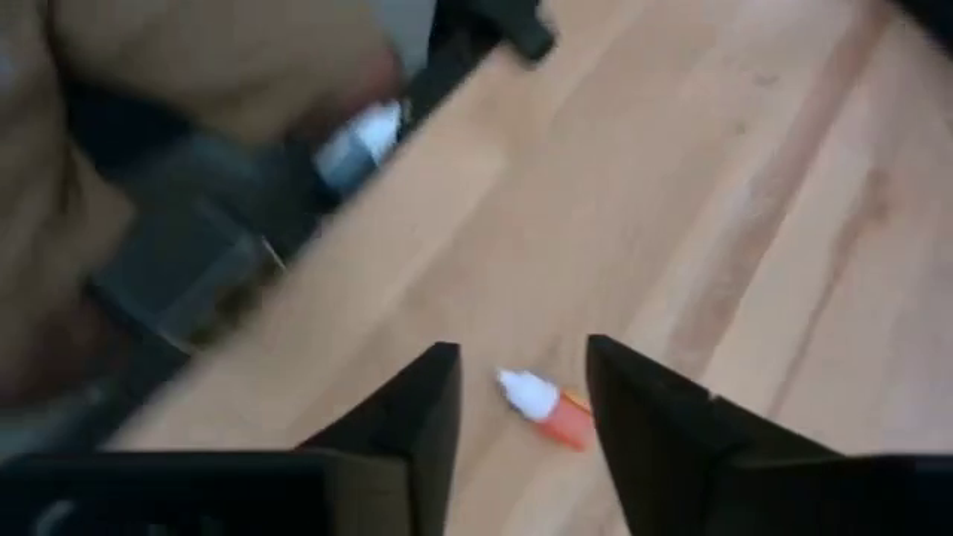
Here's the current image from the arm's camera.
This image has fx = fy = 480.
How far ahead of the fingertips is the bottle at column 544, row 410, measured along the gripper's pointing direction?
About 0.072 metres, forward only.
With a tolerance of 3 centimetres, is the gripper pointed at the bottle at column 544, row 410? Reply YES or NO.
NO
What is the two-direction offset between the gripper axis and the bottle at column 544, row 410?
The gripper should go 0.016 metres to the right and 0.070 metres down.
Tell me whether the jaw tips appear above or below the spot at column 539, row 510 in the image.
The jaw tips appear above the spot at column 539, row 510 in the image.
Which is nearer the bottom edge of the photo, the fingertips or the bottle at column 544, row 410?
The bottle at column 544, row 410 is nearer the bottom of the photo than the fingertips.
